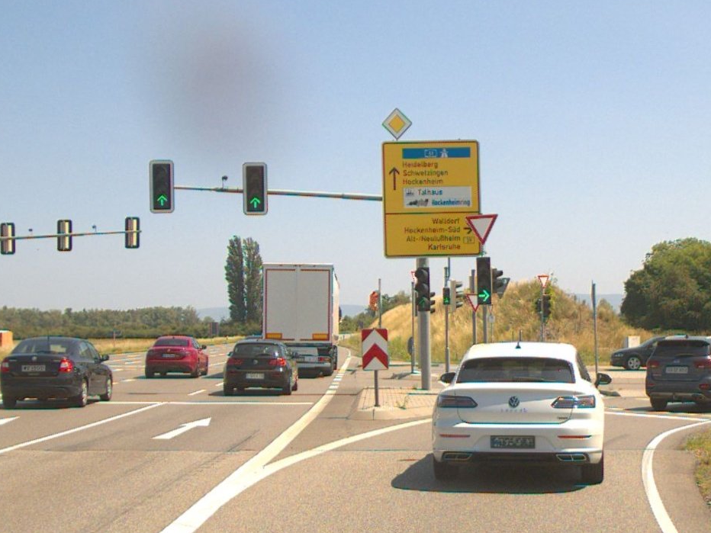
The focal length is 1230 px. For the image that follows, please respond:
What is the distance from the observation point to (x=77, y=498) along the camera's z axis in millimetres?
11773

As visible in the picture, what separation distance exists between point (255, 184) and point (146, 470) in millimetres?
19871

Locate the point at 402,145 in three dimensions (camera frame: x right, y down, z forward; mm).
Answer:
(1279, -3131, 33533)

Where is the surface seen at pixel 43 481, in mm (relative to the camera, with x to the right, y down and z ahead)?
(-3306, 2182, 13254)

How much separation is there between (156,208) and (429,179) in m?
7.38

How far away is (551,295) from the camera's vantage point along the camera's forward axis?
3039 inches

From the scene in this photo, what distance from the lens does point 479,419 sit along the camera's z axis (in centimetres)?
1190

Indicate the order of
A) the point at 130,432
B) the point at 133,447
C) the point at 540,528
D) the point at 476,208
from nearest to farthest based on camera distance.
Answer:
the point at 540,528 < the point at 133,447 < the point at 130,432 < the point at 476,208

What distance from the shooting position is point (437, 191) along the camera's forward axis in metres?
33.4

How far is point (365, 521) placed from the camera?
10.1 metres

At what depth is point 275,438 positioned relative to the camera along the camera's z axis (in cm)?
1831

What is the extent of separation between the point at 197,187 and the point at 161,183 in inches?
38.0

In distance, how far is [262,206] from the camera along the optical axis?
33.6 meters

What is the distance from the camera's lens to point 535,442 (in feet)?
38.4

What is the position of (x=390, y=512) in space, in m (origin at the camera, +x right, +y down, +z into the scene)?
(0.30, 2.04, 10.65)

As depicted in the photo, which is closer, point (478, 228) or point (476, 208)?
point (478, 228)

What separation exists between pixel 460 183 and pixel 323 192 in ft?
12.3

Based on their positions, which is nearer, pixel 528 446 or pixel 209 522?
pixel 209 522

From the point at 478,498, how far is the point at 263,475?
2.99 m

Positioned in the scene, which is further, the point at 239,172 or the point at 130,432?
the point at 239,172

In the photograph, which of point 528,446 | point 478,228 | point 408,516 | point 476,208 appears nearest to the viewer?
point 408,516

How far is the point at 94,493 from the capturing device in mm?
12032

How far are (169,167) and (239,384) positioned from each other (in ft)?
19.6
